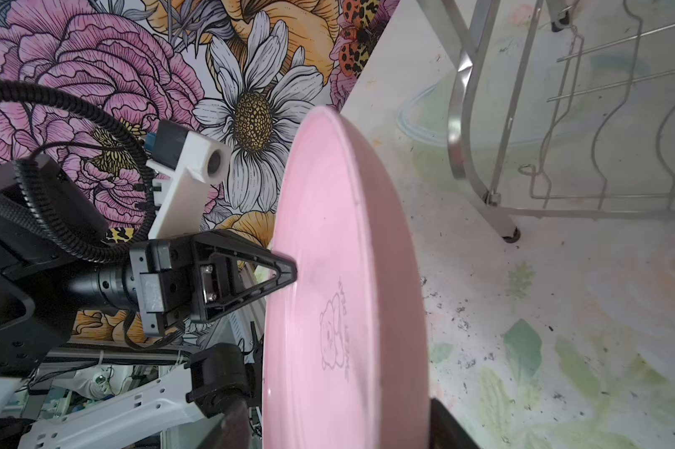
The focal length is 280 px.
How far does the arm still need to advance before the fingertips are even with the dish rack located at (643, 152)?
Around 18.1 cm forward.
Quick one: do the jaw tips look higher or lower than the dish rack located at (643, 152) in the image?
The jaw tips are lower in the image.
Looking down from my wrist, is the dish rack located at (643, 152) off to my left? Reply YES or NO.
NO
